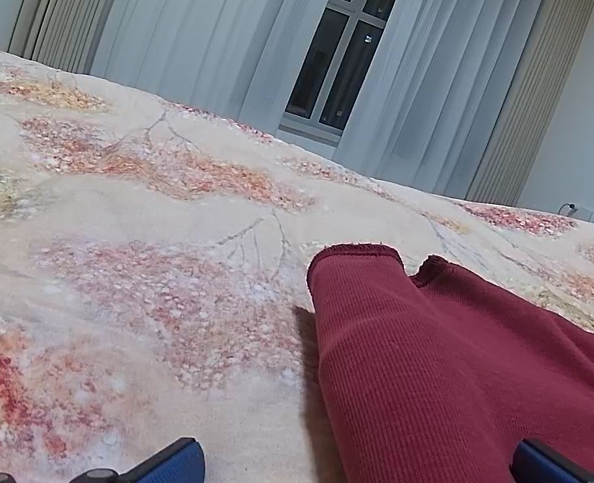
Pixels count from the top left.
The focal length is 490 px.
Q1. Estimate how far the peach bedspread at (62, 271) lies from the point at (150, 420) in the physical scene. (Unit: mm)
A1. I'd say 96mm.

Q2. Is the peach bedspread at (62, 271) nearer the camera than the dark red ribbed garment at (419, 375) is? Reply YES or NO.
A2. NO

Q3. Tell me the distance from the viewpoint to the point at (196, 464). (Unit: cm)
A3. 12.7cm, roughly.

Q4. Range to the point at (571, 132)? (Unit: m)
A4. Around 2.510m.

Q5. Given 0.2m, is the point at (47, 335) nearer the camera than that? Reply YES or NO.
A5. YES

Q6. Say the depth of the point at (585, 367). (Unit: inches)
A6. Around 8.1in.

